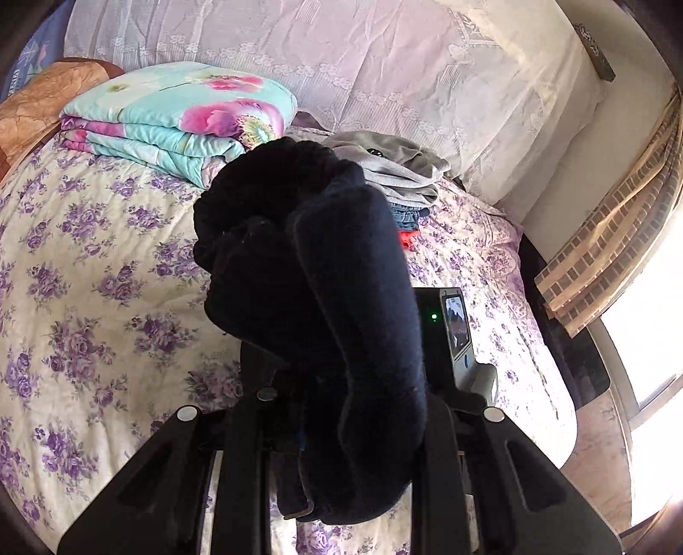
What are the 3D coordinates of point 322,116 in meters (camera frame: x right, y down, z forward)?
(-0.050, -0.481, 0.665)

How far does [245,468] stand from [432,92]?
85.4 centimetres

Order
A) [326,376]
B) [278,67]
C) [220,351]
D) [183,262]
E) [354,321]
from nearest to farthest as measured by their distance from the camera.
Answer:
1. [354,321]
2. [326,376]
3. [220,351]
4. [183,262]
5. [278,67]

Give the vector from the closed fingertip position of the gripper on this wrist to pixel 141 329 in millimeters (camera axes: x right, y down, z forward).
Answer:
(-180, 10, 56)

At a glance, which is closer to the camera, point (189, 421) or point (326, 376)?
point (189, 421)

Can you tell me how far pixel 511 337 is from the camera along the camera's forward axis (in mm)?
579

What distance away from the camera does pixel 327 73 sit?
21.87 inches

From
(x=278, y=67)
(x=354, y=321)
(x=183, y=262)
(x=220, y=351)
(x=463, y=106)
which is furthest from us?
(x=463, y=106)

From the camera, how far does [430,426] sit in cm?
6.7

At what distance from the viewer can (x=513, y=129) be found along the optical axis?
648mm

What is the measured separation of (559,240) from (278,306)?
120.7 centimetres

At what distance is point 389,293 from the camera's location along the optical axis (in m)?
0.061

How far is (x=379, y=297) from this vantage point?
2.36 inches

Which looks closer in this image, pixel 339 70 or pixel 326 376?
pixel 326 376

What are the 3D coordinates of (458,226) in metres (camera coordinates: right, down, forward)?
(0.380, -0.171, 0.763)

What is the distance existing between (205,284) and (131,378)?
126 millimetres

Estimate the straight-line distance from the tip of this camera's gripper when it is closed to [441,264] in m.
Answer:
0.559

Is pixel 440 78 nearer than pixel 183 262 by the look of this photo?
No

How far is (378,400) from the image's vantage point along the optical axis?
0.064m

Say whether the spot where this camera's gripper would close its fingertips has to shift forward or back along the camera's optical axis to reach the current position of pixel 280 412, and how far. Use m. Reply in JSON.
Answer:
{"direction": "back", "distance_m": 0.053}

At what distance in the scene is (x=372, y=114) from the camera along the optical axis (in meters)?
0.655

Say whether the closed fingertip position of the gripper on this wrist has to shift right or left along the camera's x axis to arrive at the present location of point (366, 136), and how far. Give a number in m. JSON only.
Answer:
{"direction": "right", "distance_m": 0.057}

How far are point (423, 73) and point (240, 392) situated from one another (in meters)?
0.840

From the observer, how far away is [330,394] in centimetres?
8.8

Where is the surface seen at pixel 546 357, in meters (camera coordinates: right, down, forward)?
(0.677, 0.254, 0.633)

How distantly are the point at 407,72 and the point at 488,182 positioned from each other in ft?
1.632
